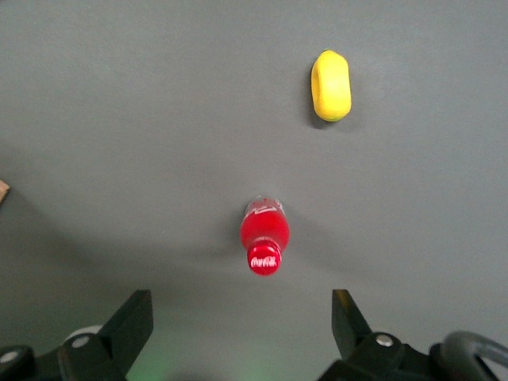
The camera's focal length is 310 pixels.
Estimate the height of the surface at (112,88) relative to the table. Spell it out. zero centimetres
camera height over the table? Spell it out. forty-two centimetres
